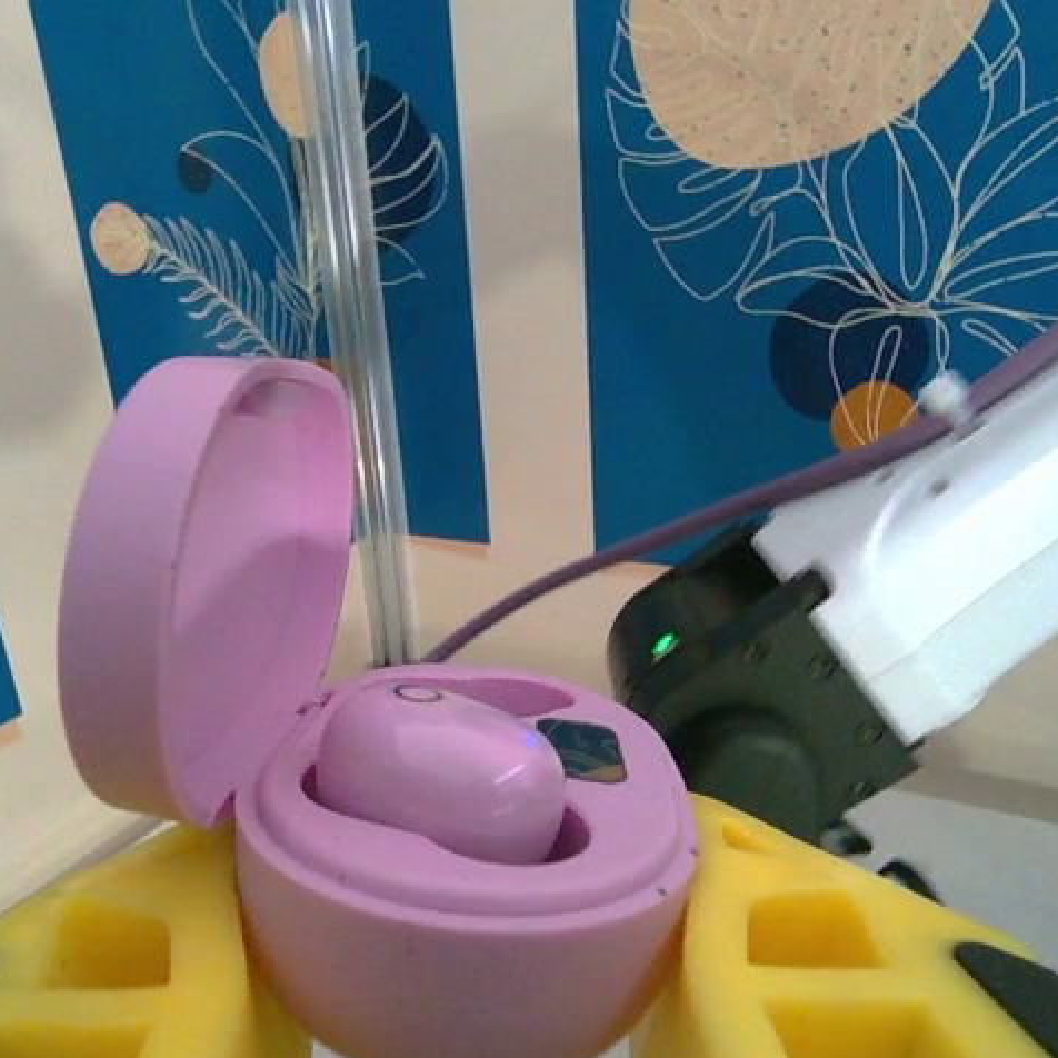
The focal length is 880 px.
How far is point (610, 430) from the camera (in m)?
0.758
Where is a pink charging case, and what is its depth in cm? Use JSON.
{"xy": [407, 950], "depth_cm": 5.8}
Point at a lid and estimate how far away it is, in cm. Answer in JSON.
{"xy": [212, 539], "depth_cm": 8.4}
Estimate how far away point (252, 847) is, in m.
0.064
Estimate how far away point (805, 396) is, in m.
0.664
